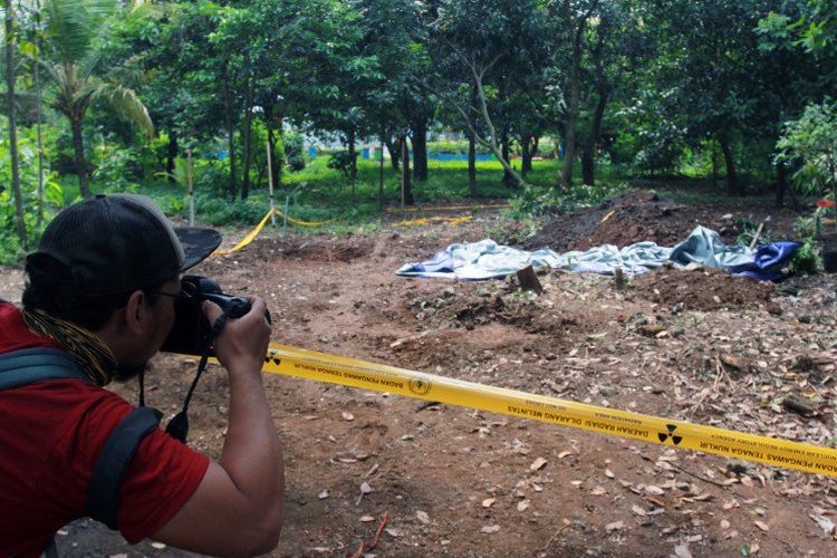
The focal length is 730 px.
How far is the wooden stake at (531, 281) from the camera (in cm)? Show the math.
Endpoints: (527, 266), (539, 294)
Actual size ≈ 31.2 cm
Apparent size = √((539 − 527)² + (294 − 266)²) = 30 px
Distance = focal length × actual size / apparent size = 730 × 31.2 / 30 = 759.2 cm
